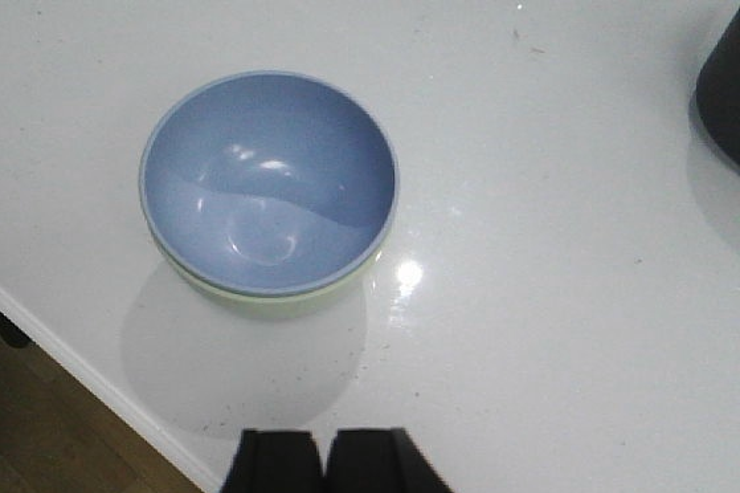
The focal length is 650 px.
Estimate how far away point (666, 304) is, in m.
0.393
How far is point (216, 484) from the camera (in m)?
0.334
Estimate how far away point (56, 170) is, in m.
0.433
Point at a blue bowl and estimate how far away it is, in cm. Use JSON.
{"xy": [268, 171], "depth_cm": 40.1}
